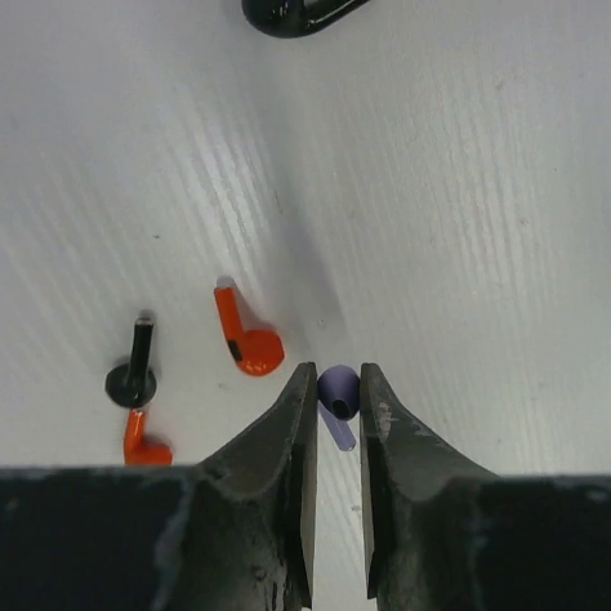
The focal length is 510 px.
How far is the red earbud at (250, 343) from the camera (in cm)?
16.6
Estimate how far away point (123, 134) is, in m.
0.136
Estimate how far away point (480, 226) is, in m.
0.153
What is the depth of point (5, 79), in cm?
12.8
